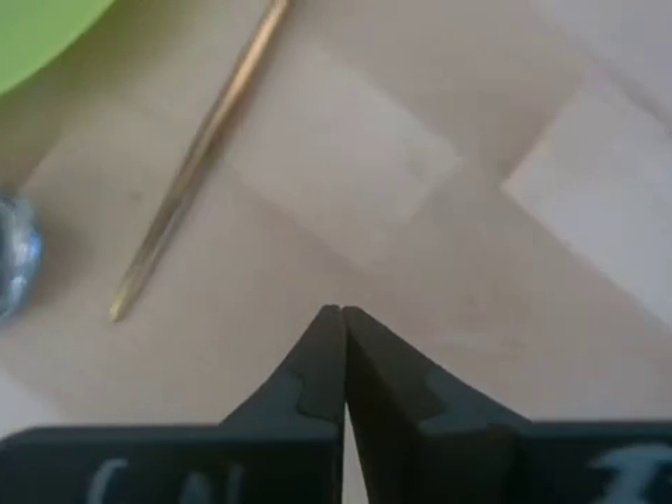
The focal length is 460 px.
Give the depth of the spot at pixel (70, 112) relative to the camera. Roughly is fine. About 13 centimeters
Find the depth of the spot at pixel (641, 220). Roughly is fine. About 15 centimeters
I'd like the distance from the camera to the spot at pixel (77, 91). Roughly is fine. About 13 centimeters
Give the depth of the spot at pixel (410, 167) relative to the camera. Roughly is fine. About 14 centimeters
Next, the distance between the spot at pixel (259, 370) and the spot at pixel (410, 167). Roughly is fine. About 8 centimeters
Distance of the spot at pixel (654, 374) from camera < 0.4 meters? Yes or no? Yes
